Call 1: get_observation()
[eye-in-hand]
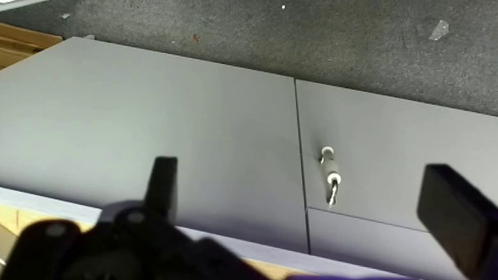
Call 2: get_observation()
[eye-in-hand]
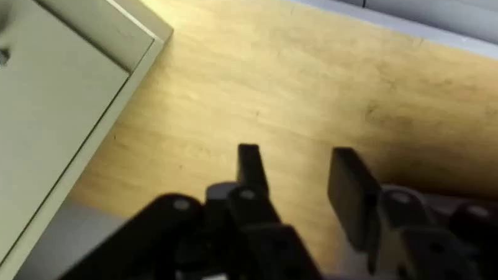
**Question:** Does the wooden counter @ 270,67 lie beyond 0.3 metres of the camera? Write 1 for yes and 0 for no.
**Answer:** 1

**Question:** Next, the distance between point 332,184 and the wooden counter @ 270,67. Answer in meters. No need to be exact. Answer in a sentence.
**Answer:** As the crow flies, point 332,184 to the wooden counter @ 270,67 is 0.45 metres.

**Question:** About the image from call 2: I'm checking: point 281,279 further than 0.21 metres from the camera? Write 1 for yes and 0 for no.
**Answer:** 0

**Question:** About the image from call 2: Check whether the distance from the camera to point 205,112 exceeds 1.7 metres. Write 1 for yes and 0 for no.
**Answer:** 0

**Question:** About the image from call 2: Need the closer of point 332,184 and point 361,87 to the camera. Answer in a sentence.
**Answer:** The nearer to the camera, of point 332,184 and point 361,87, is point 332,184.

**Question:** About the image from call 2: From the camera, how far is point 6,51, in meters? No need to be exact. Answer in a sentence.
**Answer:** In camera coordinates, point 6,51 has a depth of 0.42 metres.

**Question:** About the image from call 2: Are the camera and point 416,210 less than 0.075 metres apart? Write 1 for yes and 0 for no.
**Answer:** 0

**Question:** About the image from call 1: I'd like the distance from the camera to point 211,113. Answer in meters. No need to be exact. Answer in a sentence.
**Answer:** The distance from the camera to point 211,113 is 0.80 metres.

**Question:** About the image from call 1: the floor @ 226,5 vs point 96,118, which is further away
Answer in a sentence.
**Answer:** Of the floor @ 226,5 and point 96,118, the more distant from the viewpoint is the floor @ 226,5.

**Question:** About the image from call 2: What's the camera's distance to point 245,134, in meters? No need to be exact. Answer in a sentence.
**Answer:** Point 245,134 lies at roughly 0.71 metres from the camera.

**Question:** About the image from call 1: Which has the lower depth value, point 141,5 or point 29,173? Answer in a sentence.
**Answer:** Looking at point 141,5 and point 29,173, what sits nearer the lens is point 29,173.

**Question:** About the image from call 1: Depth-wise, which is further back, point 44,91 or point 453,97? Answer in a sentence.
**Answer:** Of point 44,91 and point 453,97, the one sitting further away is point 453,97.

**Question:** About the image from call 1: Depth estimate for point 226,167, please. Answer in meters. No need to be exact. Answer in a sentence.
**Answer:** Point 226,167 lies at roughly 0.66 metres from the camera.

